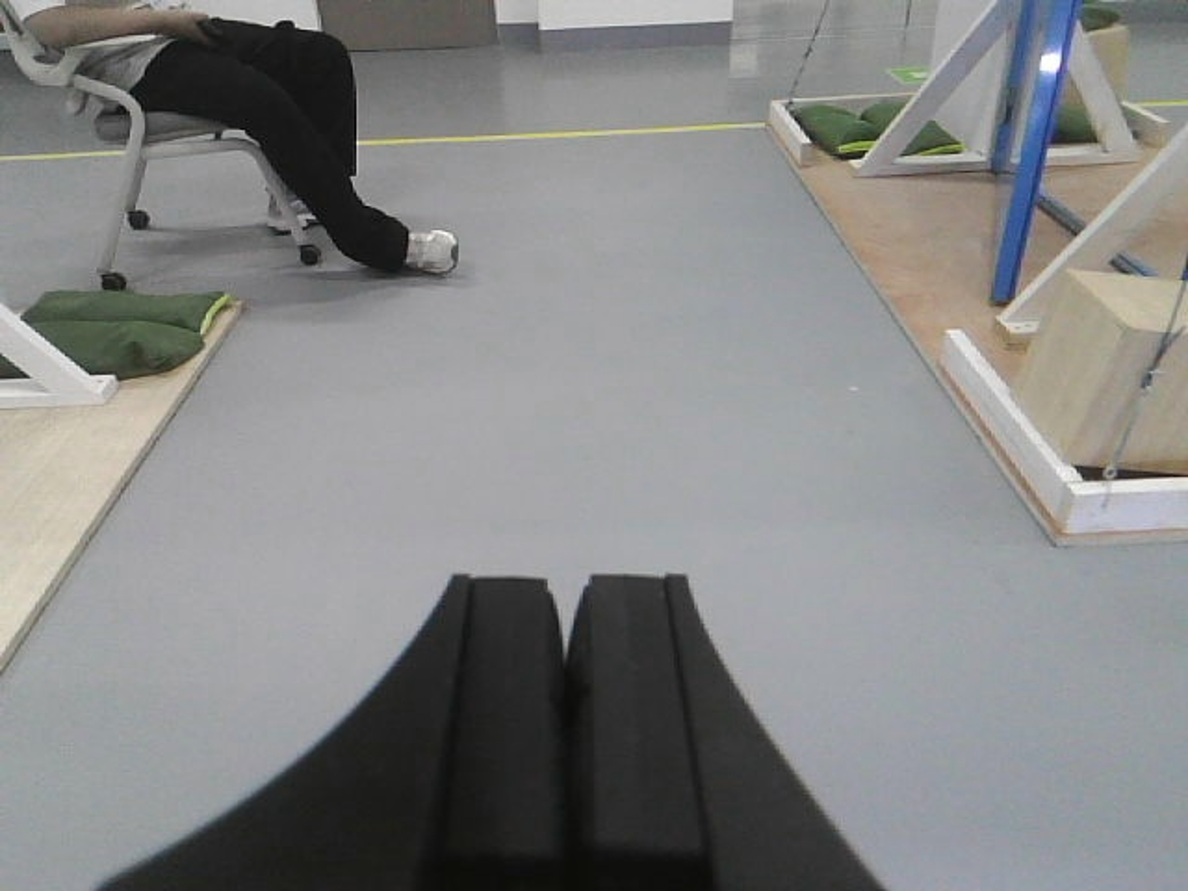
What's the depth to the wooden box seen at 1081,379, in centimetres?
140.1 centimetres
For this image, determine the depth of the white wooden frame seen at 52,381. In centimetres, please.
183.9 centimetres
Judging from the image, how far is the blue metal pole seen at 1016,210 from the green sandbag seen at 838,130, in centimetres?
113.9 centimetres
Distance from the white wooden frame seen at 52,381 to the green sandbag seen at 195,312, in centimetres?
37.2 centimetres
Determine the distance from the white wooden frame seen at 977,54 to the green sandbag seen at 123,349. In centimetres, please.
236.8 centimetres
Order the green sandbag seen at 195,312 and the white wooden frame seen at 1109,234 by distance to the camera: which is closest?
the white wooden frame
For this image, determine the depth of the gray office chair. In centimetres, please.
222.9 centimetres
